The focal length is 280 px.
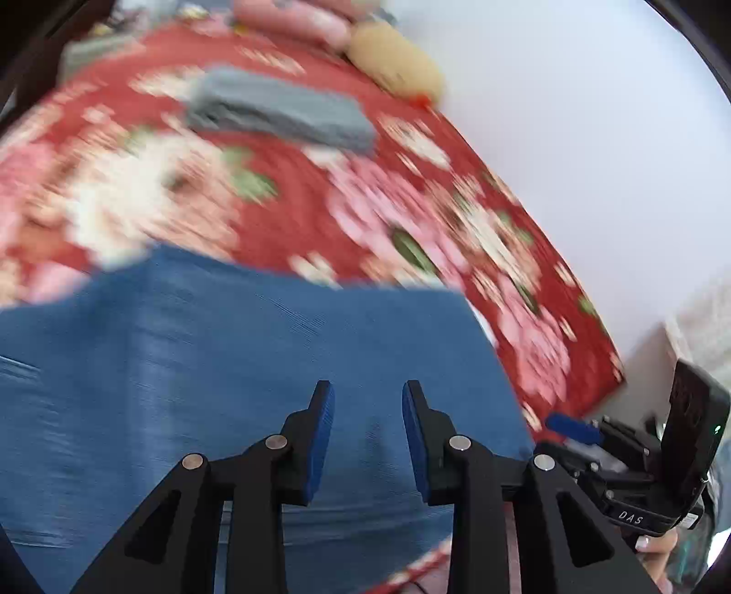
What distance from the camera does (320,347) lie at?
0.643 ft

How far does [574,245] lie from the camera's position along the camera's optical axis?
0.550 metres

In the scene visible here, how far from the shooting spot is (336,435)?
0.174 meters

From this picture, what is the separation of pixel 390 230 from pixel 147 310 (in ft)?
0.934

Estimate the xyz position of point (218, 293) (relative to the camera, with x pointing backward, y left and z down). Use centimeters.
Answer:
(-16.0, 9.4, -1.5)

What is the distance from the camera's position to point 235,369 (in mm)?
161

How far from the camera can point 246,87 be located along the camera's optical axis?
1.022ft

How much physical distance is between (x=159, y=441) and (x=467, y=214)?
577 mm

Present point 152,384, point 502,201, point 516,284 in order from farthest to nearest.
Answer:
point 502,201 > point 516,284 > point 152,384

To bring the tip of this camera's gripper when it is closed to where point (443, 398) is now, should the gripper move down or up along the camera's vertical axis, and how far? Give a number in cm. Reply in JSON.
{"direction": "down", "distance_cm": 2.9}

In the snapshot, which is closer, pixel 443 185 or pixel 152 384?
pixel 152 384

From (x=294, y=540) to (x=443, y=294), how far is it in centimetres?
24.3

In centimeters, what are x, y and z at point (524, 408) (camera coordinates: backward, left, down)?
(-31.8, -20.8, 12.2)

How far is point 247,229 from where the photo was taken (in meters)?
0.230

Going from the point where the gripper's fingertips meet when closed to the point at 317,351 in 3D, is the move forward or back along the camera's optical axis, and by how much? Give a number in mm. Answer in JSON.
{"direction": "forward", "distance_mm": 63}

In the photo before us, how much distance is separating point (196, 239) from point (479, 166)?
29.27 inches

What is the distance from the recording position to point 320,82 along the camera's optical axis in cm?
58.2

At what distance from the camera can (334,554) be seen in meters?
0.127

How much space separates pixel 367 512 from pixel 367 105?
84.1cm

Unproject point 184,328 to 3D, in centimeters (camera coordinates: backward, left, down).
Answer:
(-14.4, 11.0, 0.7)

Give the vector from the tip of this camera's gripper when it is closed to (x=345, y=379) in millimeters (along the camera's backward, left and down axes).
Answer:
(-65, 15, 9)

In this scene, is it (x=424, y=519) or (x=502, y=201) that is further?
(x=502, y=201)

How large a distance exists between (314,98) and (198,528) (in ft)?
1.905

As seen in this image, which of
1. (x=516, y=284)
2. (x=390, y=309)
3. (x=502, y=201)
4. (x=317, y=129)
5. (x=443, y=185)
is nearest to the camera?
(x=390, y=309)

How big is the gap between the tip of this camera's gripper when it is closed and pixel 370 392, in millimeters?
70

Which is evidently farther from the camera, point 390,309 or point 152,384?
point 390,309

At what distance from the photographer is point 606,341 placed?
17.78 inches
